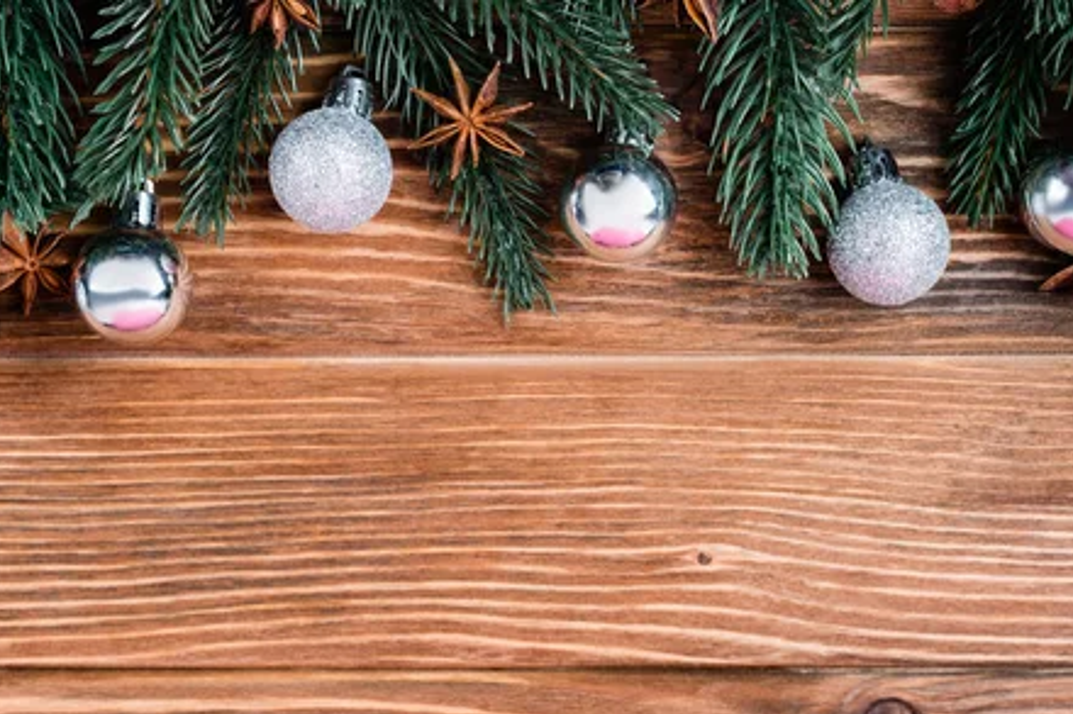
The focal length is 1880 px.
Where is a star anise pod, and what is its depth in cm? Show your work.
Position in the image: (471, 120)
Edge pixels: (410, 147), (530, 106)
Span in pixels = sqrt((530 - 410)**2 + (147 - 106)**2) = 127 px
True span ~ 3.0 cm
Depth = focal length * true span / span in pixels = 1880 * 3.0 / 127 = 44.4 cm
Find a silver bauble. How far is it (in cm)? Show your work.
Position in the image: (888, 235)
Edge pixels: (874, 147), (898, 303)
Span in pixels = sqrt((898 - 874)**2 + (303 - 147)**2) = 158 px
True span ~ 3.8 cm
Depth = focal length * true span / span in pixels = 1880 * 3.8 / 158 = 45.2 cm
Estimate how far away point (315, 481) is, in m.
0.485
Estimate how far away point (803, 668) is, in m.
0.488
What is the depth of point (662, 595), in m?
0.486
